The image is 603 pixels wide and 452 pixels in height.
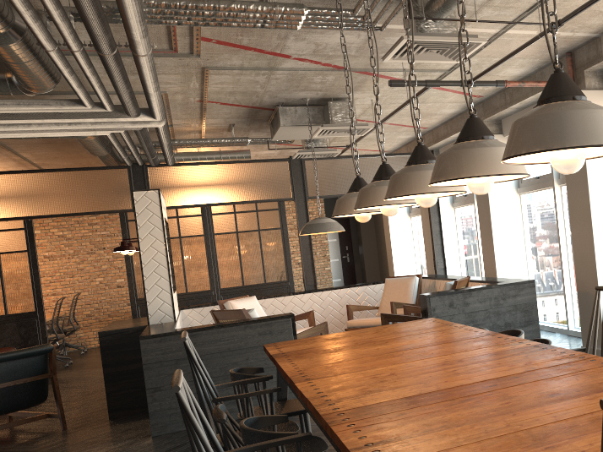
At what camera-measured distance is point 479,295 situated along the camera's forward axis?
271 inches

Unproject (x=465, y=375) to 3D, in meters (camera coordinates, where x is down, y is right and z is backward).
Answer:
(0.62, 0.64, -2.86)

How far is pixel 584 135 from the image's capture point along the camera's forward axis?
5.35 ft

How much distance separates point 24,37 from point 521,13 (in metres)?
3.27

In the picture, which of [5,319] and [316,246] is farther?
[316,246]

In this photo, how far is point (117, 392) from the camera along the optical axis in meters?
7.64

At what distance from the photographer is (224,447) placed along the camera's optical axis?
3.77 metres

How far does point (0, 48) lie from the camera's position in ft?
16.9

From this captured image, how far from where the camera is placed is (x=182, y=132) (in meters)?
10.6

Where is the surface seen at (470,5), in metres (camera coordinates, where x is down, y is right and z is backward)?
(-1.69, 1.21, -5.33)

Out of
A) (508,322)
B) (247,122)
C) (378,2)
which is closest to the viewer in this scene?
(378,2)

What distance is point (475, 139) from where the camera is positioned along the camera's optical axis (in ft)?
7.83

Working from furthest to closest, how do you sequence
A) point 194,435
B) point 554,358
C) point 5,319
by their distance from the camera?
point 5,319
point 554,358
point 194,435

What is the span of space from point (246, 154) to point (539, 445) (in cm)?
1007

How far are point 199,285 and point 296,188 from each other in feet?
7.02

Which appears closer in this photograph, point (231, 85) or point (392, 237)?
point (231, 85)

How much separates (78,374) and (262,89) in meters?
5.44

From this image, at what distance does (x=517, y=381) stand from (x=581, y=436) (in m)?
0.82

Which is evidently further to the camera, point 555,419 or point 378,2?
point 378,2

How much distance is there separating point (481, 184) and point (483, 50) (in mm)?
4599

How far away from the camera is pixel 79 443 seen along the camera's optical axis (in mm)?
6748

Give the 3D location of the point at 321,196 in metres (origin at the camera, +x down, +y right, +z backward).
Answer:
(-0.44, 0.29, -10.99)

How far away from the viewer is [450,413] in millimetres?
2292
